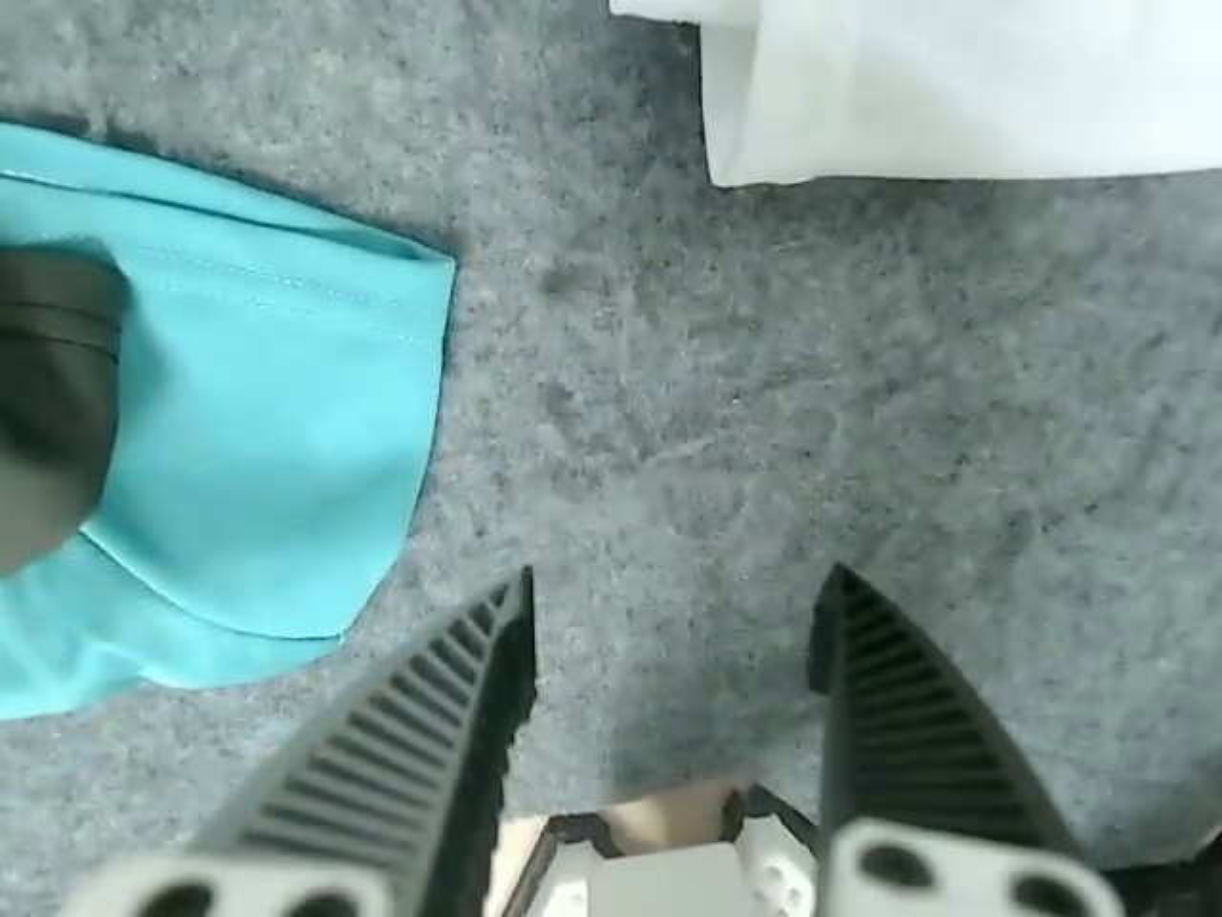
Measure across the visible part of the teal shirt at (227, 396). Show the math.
Physical span ≈ 11.4 cm
Edges: (227, 180), (227, 684)
Span in the image = 684 - 180 = 504 px
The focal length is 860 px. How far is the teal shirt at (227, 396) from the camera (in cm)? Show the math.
Depth = focal length · physical span / span in the image = 860 · 11.4 / 504 = 19.5 cm
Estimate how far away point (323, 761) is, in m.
0.09
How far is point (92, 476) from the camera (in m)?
0.17
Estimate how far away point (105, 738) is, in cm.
23.5
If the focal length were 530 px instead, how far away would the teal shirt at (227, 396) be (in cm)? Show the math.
Depth = focal length · physical span / span in the image = 530 · 11.4 / 504 = 12.0 cm
